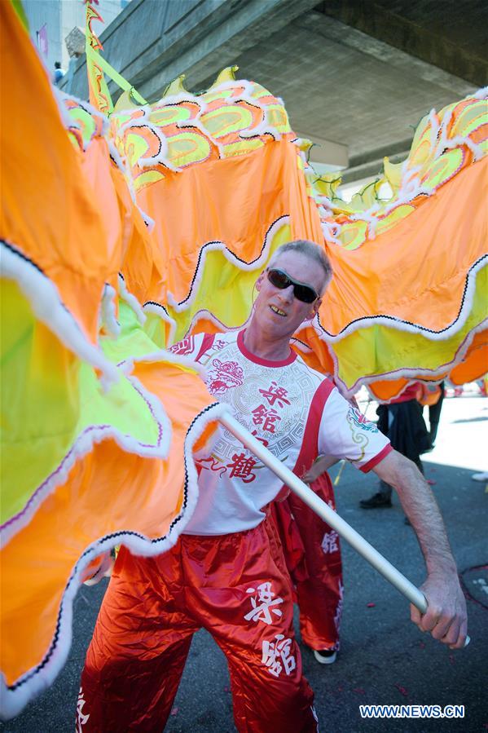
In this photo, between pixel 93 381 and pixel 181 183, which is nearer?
pixel 93 381

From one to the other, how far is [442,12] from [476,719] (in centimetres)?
561

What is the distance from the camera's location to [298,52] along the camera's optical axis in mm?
5684

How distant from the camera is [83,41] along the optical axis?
2.56 meters

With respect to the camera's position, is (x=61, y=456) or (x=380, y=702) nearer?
(x=61, y=456)

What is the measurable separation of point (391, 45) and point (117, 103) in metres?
4.15

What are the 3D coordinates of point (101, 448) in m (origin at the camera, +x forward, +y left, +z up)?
(0.95, 0.23, -0.13)

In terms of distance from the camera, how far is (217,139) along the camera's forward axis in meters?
2.03

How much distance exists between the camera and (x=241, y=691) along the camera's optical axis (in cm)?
141

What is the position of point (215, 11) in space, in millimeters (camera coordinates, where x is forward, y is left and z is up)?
(4883, 236, 2937)

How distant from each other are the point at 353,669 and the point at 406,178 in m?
2.01

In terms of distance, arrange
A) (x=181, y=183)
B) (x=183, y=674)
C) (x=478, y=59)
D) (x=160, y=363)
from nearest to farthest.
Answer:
(x=160, y=363), (x=181, y=183), (x=183, y=674), (x=478, y=59)

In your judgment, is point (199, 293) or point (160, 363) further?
point (199, 293)

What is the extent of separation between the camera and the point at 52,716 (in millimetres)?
2072

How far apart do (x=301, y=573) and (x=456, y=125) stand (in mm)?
1824

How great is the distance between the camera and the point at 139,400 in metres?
1.07

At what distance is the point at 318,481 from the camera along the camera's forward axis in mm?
2500

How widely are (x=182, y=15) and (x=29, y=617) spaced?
18.2ft

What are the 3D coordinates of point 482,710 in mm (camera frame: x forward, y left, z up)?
(2096, -847, -1220)

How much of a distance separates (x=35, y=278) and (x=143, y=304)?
1.01 meters

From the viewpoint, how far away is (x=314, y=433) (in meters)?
1.53

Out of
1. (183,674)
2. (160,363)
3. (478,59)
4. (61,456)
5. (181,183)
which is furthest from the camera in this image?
(478,59)

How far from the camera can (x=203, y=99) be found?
211cm
